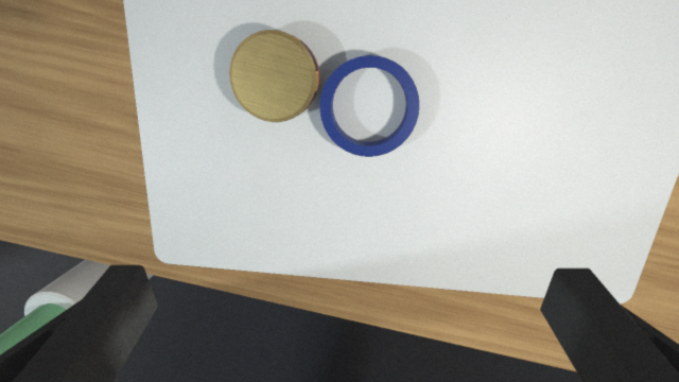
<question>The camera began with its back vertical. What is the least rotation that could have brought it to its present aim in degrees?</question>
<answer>71</answer>
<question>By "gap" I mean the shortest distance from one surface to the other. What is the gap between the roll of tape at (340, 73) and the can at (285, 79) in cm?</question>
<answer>0.6</answer>
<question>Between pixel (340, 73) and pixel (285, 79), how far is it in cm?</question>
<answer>5.2</answer>
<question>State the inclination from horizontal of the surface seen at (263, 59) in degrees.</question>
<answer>0</answer>
